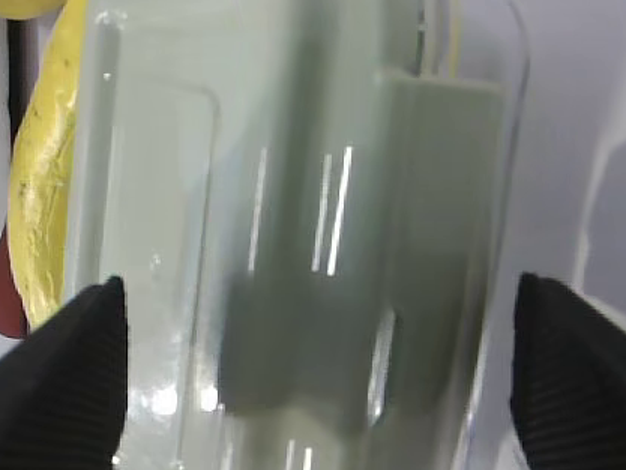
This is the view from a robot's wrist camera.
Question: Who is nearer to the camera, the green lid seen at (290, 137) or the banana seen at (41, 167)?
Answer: The green lid.

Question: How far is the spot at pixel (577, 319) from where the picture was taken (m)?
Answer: Approx. 0.101 meters.

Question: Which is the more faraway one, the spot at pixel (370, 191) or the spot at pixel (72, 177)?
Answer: The spot at pixel (72, 177).

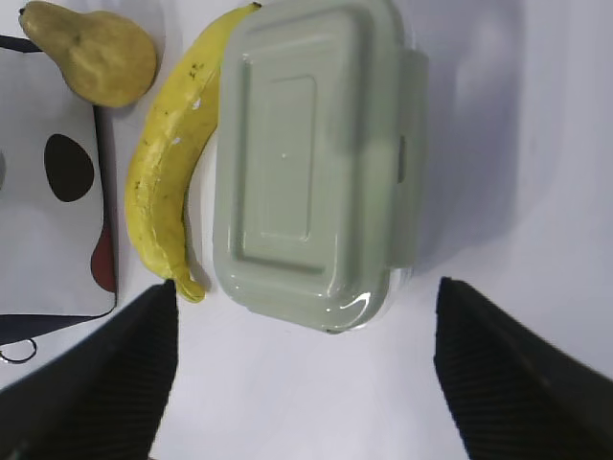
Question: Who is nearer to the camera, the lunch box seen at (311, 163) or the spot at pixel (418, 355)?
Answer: The lunch box seen at (311, 163).

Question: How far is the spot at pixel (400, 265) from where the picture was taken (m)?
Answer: Approx. 0.183 meters.

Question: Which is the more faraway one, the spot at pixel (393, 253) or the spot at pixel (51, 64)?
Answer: The spot at pixel (51, 64).

